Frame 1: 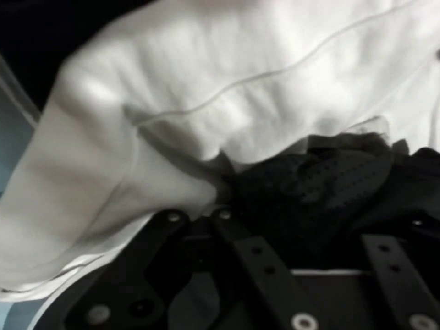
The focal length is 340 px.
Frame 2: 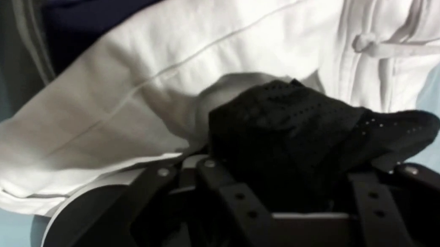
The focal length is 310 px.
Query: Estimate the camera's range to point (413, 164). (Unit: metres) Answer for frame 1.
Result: 0.131 m
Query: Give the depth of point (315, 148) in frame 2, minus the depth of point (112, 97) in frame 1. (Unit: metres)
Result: 0.020 m
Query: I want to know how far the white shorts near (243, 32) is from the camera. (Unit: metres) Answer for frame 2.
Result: 0.173 m
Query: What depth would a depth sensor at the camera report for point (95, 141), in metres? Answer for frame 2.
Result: 0.167 m
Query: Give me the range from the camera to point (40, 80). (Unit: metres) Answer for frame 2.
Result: 0.208 m
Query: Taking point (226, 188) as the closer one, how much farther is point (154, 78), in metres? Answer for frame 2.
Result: 0.059 m
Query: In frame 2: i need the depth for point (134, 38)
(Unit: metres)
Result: 0.154 m
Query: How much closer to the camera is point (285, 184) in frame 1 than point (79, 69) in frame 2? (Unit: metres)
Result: 0.034 m
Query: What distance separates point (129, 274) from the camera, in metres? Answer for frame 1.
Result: 0.092 m
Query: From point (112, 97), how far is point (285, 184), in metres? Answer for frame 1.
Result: 0.065 m
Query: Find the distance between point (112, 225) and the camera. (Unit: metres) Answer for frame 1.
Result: 0.132 m
